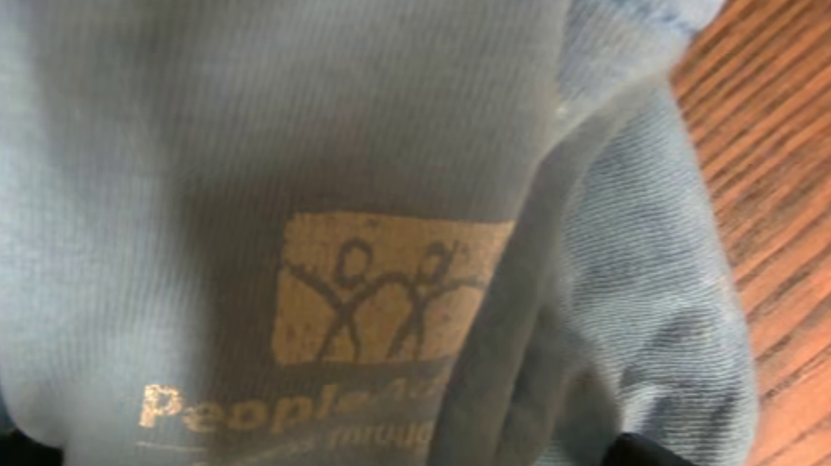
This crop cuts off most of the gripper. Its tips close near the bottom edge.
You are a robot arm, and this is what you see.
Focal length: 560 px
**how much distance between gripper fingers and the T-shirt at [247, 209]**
Around 50 mm.

